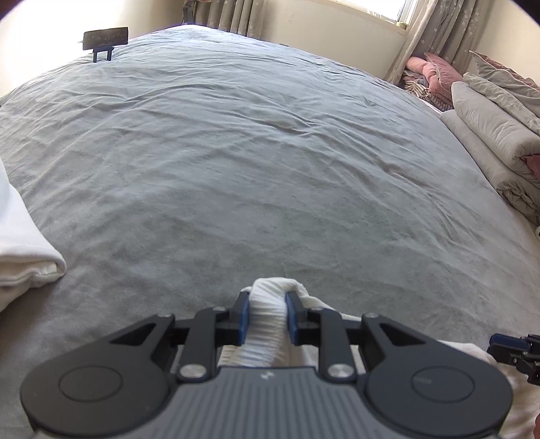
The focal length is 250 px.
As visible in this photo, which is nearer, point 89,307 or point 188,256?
point 89,307

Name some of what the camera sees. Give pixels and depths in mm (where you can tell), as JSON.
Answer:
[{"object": "white garment", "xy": [266, 314], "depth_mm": 129}, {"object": "small dark stand", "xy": [105, 38]}, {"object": "grey bed cover", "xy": [263, 152], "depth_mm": 298}, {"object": "folded white cloth", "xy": [24, 250]}]

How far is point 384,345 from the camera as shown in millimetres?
72

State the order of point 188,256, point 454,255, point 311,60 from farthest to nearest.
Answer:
point 311,60
point 454,255
point 188,256

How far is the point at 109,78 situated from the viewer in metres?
0.413

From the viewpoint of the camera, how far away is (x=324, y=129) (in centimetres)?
38.2

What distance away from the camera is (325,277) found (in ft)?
0.657

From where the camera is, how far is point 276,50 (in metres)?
0.916

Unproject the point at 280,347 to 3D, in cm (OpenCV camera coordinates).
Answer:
(0.8, 5.7, 12.2)

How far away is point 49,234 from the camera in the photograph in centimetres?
16.0

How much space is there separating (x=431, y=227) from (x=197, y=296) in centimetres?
30.0

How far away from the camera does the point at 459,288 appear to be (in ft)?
0.746

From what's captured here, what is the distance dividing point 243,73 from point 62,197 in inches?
20.29

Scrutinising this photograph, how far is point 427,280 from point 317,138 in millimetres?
250

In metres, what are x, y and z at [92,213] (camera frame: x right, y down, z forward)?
(-0.153, -0.022, 0.185)

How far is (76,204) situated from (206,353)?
21.0 cm

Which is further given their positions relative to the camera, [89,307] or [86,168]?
[86,168]

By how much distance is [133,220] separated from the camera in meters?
0.190
